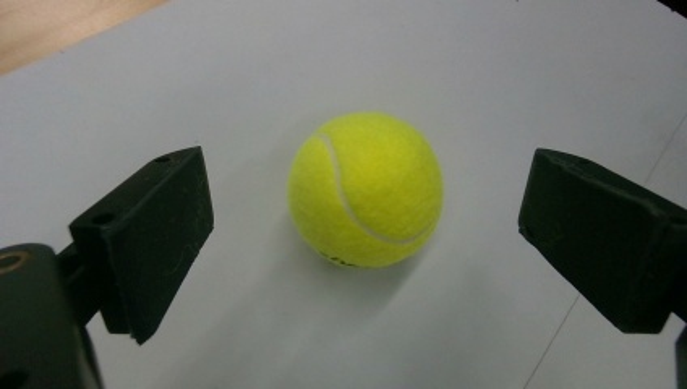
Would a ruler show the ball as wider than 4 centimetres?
yes
